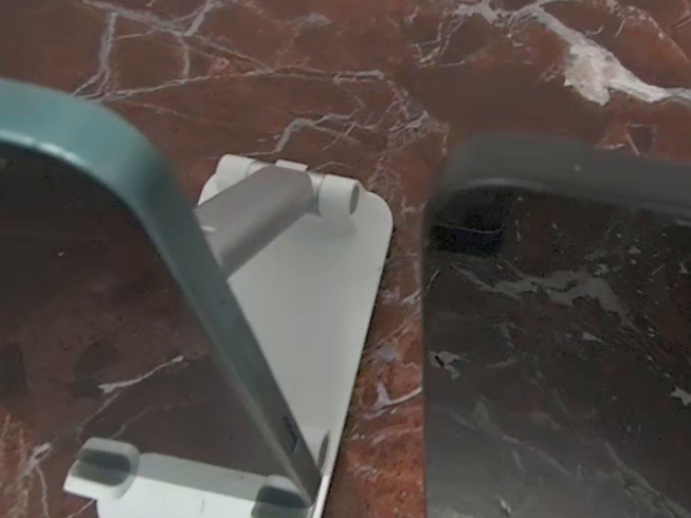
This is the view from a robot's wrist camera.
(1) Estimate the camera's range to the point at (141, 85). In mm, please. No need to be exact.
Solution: 287 mm
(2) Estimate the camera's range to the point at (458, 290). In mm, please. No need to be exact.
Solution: 97 mm
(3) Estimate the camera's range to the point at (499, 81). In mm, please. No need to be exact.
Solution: 256 mm
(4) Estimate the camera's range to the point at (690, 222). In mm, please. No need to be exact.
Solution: 73 mm
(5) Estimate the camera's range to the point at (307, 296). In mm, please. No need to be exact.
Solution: 244 mm
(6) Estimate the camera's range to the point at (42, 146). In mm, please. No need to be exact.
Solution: 91 mm
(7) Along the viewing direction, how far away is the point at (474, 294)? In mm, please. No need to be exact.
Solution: 97 mm
